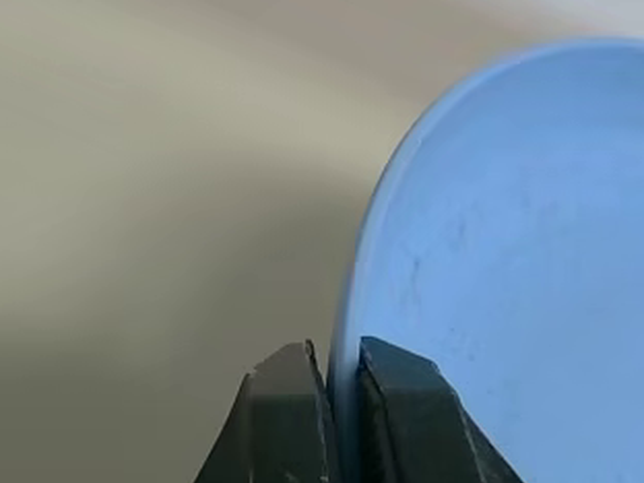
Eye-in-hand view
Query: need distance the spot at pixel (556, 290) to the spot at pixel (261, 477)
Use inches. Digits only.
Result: 3.5
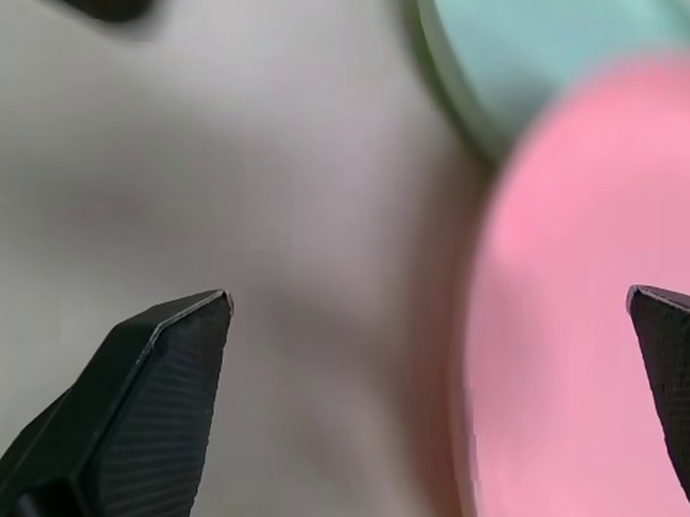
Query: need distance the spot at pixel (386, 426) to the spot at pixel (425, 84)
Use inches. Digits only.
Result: 4.9
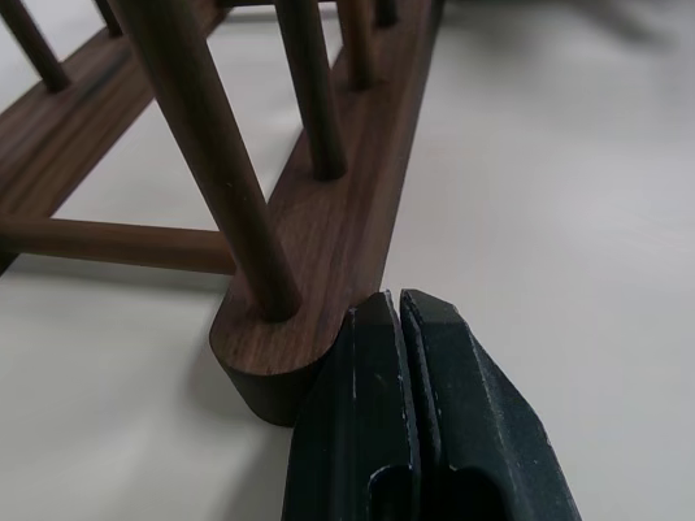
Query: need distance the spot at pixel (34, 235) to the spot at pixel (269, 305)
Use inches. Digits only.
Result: 3.2
